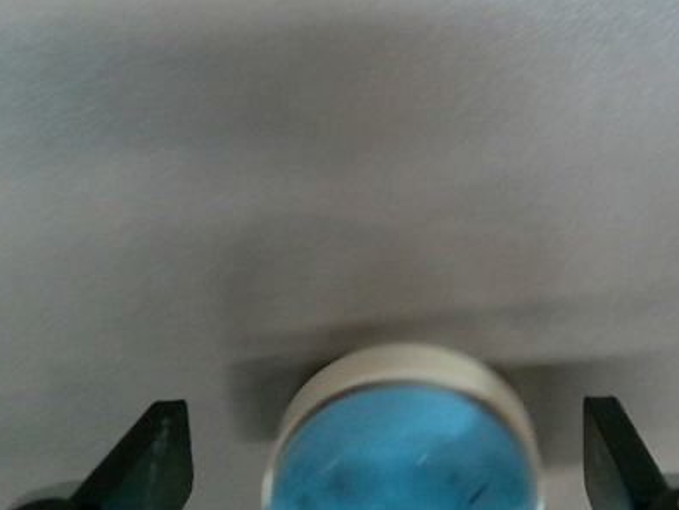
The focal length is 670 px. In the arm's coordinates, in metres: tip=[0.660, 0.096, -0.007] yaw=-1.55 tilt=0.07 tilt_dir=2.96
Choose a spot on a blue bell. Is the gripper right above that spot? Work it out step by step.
Blue bell: at (401, 474)
Spot straight below the gripper: (386, 410)
Error right in the picture ≈ 0.005 m
Error up in the picture ≈ 0.009 m (measured parallel to the ground, though from here the point appears below the landing spot)
Picture right, in the arm's axes = (cos(yaw), sin(yaw)) = (cos(-1.55), sin(-1.55)) = (0.021, -1.000)
Picture up, in the arm's axes = (-sin(yaw), cos(yaw)) = (1.000, 0.021)
Move = error right * picture right + error up * picture up = 0.005 * (0.021, -1.000) + 0.009 * (1.000, 0.021) = (0.009, -0.005) m
Target = tip + move = (0.660, 0.096) + (0.009, -0.005) = (0.669, 0.091) m
Distance to move = sqrt(0.009^2 + (-0.005)^2) = 0.010 m
Lined up (within 0.02 m)? 0.010 < 0.02, so yes
